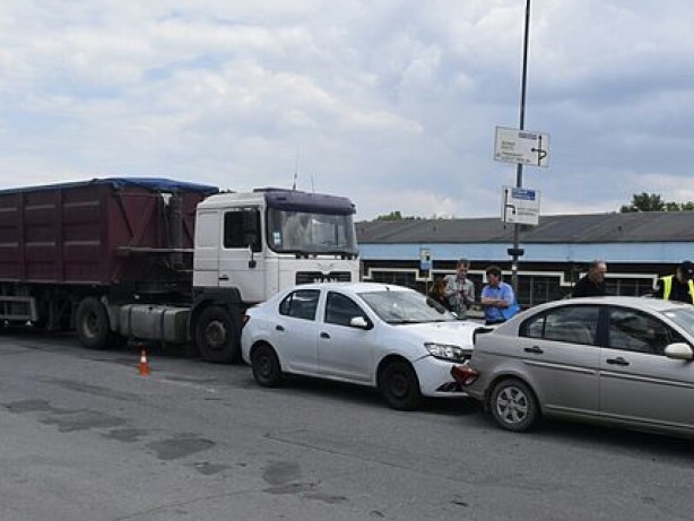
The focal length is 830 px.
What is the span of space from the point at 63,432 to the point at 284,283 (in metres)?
5.49

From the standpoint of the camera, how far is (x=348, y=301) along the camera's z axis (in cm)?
1063

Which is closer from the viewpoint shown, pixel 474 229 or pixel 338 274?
pixel 338 274

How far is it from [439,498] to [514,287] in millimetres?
7668

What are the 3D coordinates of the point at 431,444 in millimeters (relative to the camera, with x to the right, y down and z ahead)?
(803, 1756, 7910)

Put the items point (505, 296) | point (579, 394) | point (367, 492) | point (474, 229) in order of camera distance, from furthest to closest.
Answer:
point (474, 229) > point (505, 296) > point (579, 394) > point (367, 492)

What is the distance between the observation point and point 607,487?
6.40 metres

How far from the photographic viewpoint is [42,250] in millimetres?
17307

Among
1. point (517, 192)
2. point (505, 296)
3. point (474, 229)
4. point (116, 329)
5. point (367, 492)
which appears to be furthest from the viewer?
point (474, 229)

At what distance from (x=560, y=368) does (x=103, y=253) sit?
1020 centimetres

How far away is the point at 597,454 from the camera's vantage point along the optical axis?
7.50 metres

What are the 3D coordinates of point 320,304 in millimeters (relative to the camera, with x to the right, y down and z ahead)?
(-346, 578, 10934)

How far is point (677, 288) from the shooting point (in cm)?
1048

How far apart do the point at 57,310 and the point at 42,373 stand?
225 inches

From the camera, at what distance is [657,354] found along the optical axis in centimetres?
758

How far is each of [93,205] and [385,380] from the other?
845 cm

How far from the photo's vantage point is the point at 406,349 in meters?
9.61

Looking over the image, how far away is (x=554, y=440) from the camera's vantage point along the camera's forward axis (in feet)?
26.6

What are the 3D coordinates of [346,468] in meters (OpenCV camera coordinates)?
(0.00, 1.75, 7.00)

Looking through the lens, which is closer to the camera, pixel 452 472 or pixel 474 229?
pixel 452 472

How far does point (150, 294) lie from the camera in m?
16.3

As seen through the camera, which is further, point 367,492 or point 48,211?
point 48,211

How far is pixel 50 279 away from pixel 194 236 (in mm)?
4126
